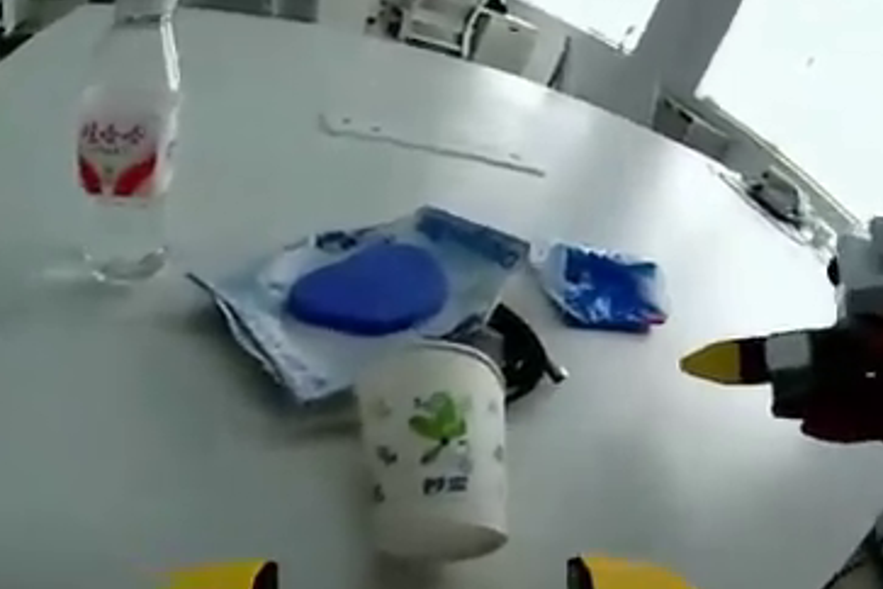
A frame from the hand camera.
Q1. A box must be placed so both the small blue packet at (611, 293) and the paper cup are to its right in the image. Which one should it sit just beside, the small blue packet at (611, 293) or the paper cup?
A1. The paper cup

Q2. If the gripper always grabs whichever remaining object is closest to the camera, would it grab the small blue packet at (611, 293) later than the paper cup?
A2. Yes

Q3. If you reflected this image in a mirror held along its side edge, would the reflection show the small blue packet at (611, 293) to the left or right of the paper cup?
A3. Left

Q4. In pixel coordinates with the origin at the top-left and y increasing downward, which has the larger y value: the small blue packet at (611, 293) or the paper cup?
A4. The paper cup

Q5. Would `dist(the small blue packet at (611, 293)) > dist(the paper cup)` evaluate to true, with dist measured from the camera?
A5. Yes

